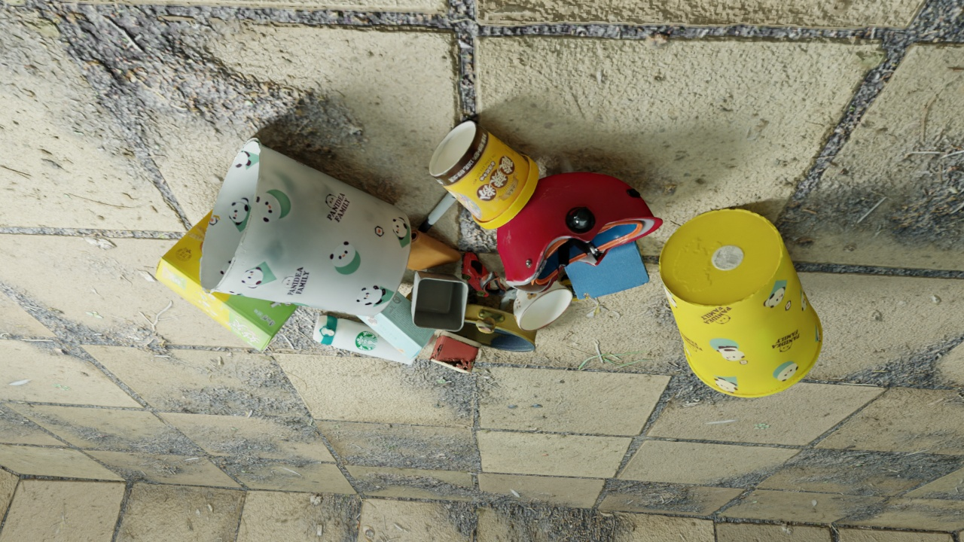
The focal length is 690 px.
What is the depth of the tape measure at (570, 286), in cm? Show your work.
Opposite edges: (562, 276), (587, 297)
Physical size: about 6.2 cm
Size in pixels = sqrt((587 - 562)^2 + (297 - 276)^2) = 33 px
Depth = focal length * physical size / size in pixels = 690 * 6.2 / 33 = 129.6 cm
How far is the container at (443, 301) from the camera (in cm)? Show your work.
Opposite edges: (411, 297), (466, 305)
Physical size: about 10.1 cm
Size in pixels = sqrt((466 - 411)^2 + (305 - 297)^2) = 56 px
Depth = focal length * physical size / size in pixels = 690 * 10.1 / 56 = 124.4 cm
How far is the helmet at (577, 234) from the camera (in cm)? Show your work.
Opposite edges: (505, 280), (643, 199)
Physical size: about 23.5 cm
Size in pixels = sqrt((643 - 505)^2 + (280 - 199)^2) = 160 px
Depth = focal length * physical size / size in pixels = 690 * 23.5 / 160 = 101.3 cm
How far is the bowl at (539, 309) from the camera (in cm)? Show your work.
Opposite edges: (513, 302), (571, 302)
Physical size: about 10.5 cm
Size in pixels = 571 - 513 = 58 px
Depth = focal length * physical size / size in pixels = 690 * 10.5 / 58 = 124.9 cm
